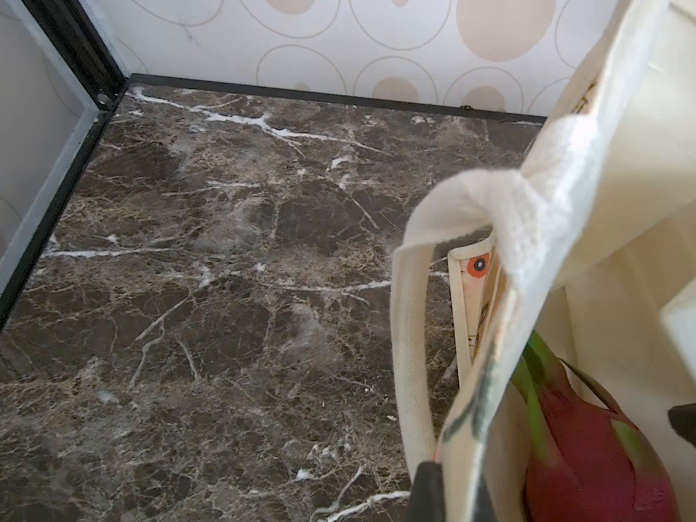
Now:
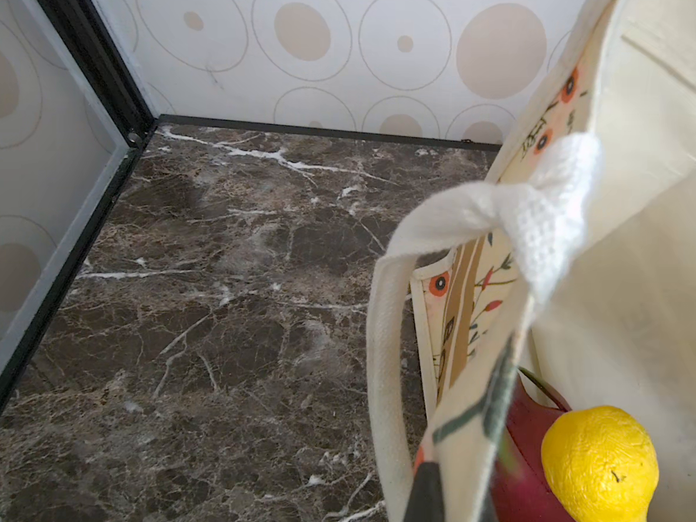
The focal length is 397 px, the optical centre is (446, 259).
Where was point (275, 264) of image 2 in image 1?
[259, 242]
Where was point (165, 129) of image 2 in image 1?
[136, 91]
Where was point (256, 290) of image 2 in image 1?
[238, 271]
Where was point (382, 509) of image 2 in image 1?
[374, 504]
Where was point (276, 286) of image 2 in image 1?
[260, 267]
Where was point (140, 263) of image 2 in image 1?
[111, 241]
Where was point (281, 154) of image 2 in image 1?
[265, 120]
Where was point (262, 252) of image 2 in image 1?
[245, 229]
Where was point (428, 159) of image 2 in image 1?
[424, 128]
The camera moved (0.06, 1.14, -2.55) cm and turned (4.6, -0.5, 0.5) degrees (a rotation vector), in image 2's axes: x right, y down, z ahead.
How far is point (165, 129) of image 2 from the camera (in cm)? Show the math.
In image 1: (136, 91)
Lens distortion: small, but non-square pixels can throw off triangulation
Depth by eye ≈ 45.8 cm
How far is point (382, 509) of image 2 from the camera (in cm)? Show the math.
In image 1: (374, 504)
Lens distortion: small, but non-square pixels can throw off triangulation
Depth by eye ≈ 28.6 cm
